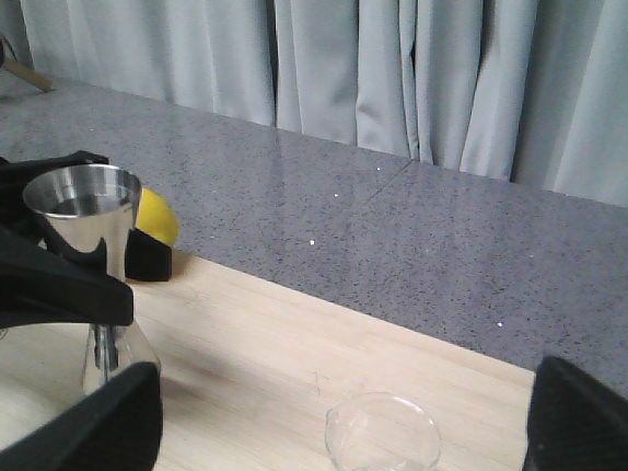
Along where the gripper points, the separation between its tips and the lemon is 280 mm.
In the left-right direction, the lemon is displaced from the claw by 141 mm to the left.
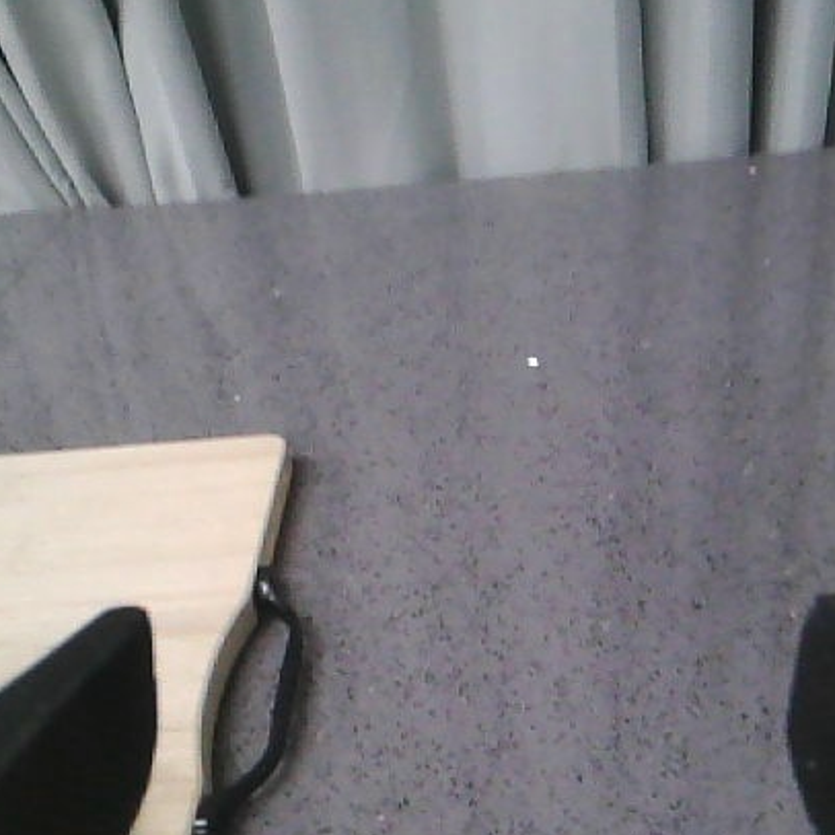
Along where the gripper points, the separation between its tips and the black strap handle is 150 mm.
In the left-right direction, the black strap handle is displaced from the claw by 81 mm to the left.
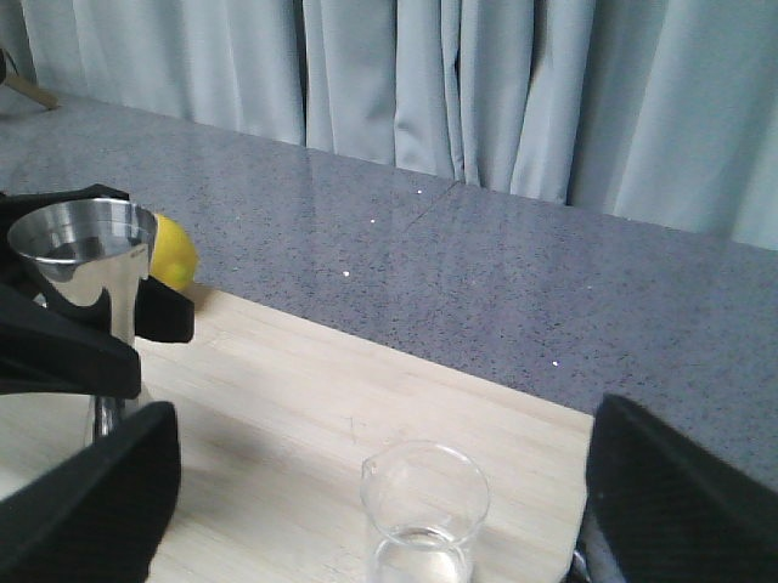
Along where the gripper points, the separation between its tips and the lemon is 276 mm.
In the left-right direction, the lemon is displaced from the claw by 141 mm to the left.
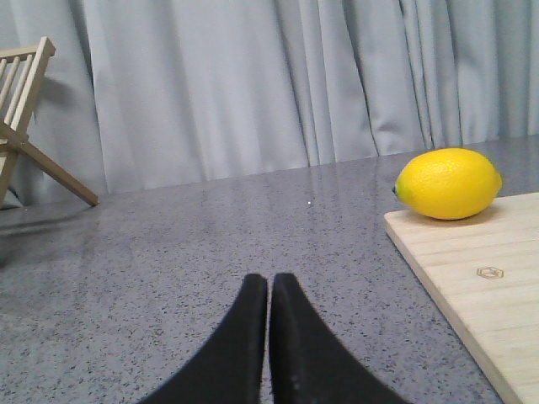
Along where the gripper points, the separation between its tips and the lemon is 231 mm.
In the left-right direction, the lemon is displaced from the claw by 157 mm to the right.
